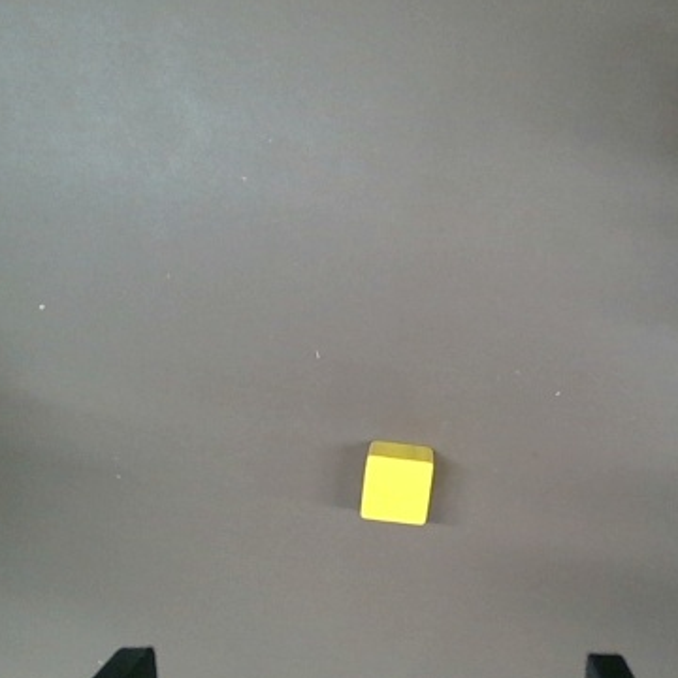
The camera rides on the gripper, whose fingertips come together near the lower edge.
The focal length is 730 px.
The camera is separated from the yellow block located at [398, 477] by 53.7 cm.
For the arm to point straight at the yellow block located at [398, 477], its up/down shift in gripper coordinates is 3.6 cm down.
